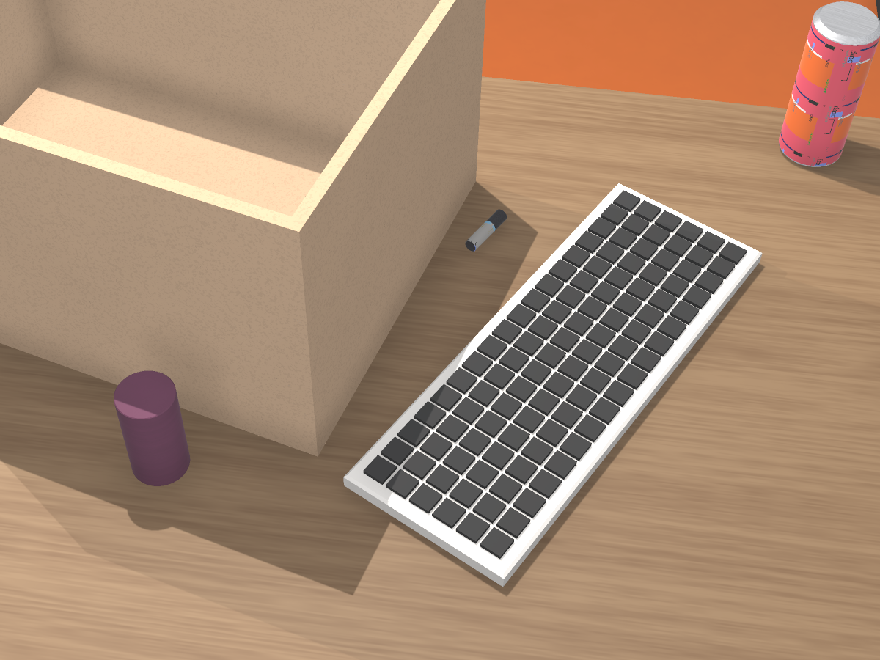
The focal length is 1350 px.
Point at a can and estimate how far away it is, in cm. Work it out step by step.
Position in the image: (829, 83)
Edge pixels: (796, 75), (861, 93)
Apparent size = √((861 − 796)² + (93 − 75)²) = 67 px
True size ≈ 5.3 cm
Depth = focal length × true size / apparent size = 1350 × 5.3 / 67 = 106.8 cm
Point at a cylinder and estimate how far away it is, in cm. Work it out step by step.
Position in the image: (152, 427)
Edge pixels: (123, 435), (182, 421)
Apparent size = √((182 − 123)² + (435 − 421)²) = 61 px
True size ≈ 3.8 cm
Depth = focal length × true size / apparent size = 1350 × 3.8 / 61 = 84.1 cm
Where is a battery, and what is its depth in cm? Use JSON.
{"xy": [485, 230], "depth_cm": 105.9}
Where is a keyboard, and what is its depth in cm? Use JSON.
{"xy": [552, 382], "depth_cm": 95.3}
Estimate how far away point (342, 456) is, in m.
0.93
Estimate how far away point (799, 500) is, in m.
0.91
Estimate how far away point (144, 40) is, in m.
1.13
